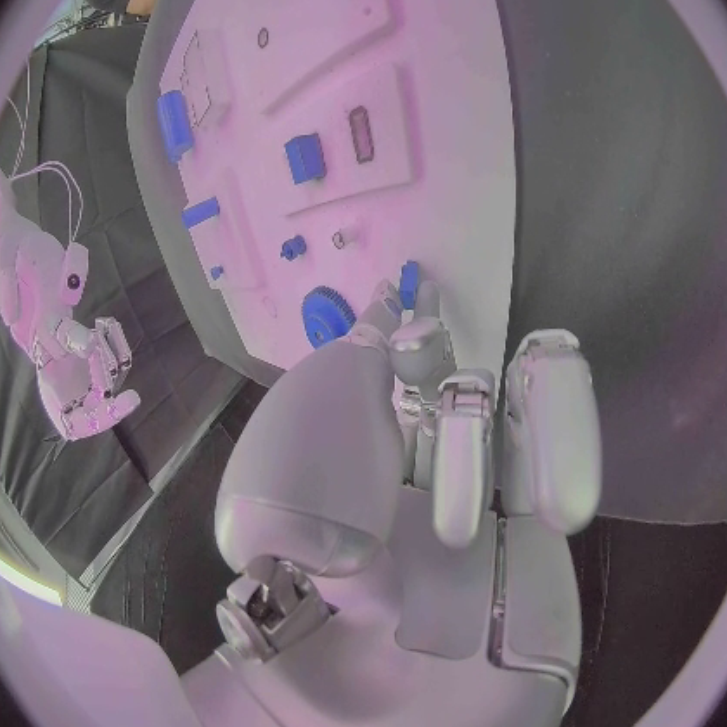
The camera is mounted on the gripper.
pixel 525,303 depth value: 11.8 cm
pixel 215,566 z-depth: 57.0 cm
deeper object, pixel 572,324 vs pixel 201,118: pixel 201,118
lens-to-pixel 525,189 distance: 8.7 cm
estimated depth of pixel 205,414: 114.8 cm
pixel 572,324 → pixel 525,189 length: 7.0 cm
